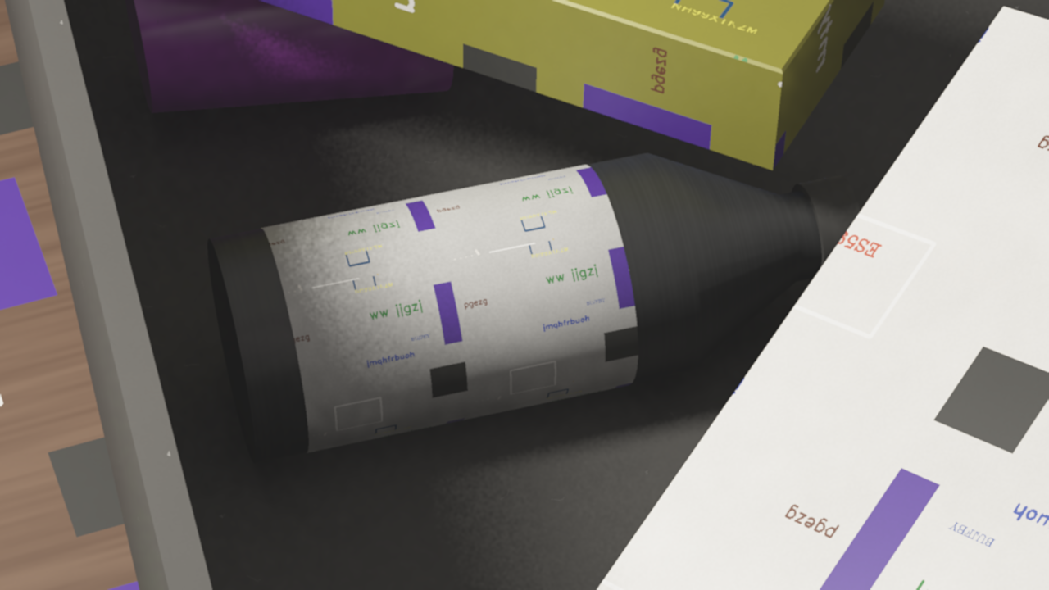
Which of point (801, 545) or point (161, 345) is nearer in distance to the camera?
point (801, 545)

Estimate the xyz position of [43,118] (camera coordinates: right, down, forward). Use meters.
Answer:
(-0.132, -0.049, 0.797)

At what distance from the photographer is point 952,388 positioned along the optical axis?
0.729 meters

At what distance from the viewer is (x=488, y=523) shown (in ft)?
2.660

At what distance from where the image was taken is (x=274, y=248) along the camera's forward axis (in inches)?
31.46

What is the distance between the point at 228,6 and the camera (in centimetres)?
89.3

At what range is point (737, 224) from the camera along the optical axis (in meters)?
0.820

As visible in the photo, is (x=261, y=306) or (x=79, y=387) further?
(x=79, y=387)

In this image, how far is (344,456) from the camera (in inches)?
32.69

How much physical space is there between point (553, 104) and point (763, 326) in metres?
0.121

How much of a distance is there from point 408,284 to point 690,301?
8.0cm

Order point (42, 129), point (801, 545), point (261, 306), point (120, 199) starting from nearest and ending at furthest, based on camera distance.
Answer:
point (801, 545) < point (261, 306) < point (42, 129) < point (120, 199)

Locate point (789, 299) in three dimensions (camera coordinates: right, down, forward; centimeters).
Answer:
(8.0, 0.1, 87.3)

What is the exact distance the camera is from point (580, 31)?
32.01 inches

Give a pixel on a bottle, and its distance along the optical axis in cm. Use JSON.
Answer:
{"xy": [502, 295], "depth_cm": 79.7}

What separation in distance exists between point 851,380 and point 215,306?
202 millimetres

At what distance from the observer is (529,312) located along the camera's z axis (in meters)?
0.799

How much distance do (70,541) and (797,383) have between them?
21.3 cm
